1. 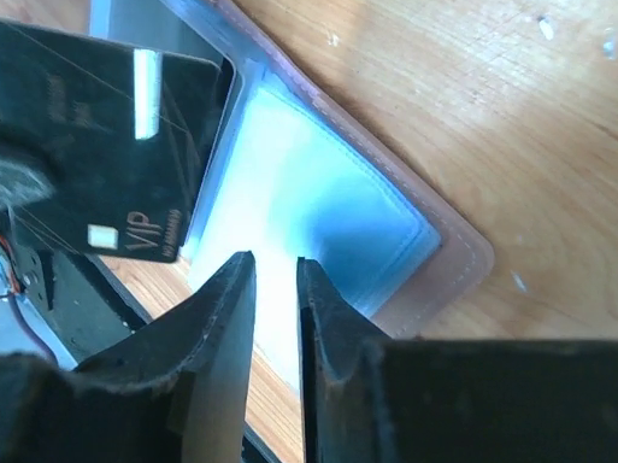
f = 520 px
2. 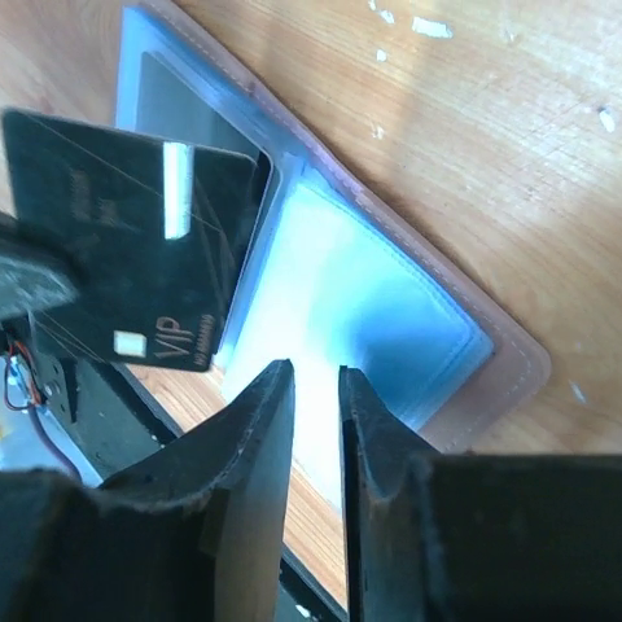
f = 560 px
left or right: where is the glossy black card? left
